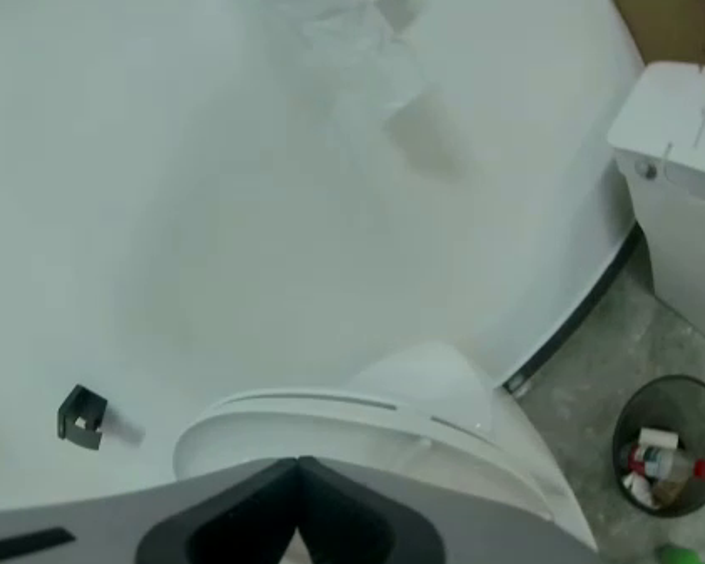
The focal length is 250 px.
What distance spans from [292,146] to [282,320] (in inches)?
12.63

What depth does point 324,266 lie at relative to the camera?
0.477 metres

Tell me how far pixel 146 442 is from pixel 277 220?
79.8cm

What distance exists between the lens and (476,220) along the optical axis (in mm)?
520

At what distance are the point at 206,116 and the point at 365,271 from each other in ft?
1.275

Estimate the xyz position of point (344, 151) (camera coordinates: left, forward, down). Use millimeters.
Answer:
(7, 416, -218)

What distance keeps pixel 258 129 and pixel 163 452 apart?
3.078 feet

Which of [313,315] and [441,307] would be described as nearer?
[313,315]

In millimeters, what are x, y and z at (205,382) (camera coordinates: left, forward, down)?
(346, 498, 234)

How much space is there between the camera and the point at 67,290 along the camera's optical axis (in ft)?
1.095

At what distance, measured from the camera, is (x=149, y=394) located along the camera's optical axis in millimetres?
468

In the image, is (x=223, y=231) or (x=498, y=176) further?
(x=498, y=176)

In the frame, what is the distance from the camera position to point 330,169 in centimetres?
42.1

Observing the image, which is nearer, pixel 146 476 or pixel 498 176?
pixel 498 176

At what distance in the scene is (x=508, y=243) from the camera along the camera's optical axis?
0.556 metres

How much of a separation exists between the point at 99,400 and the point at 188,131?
724mm

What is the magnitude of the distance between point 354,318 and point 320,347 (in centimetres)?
9.7

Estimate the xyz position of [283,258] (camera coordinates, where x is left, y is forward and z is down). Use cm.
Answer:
(12.2, 45.1, -4.5)

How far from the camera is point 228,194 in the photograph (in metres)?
0.389

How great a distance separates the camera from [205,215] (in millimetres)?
388

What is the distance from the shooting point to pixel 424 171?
0.461 m

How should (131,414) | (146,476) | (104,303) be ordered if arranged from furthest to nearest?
(146,476) → (131,414) → (104,303)

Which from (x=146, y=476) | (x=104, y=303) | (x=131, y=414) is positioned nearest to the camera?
(x=104, y=303)
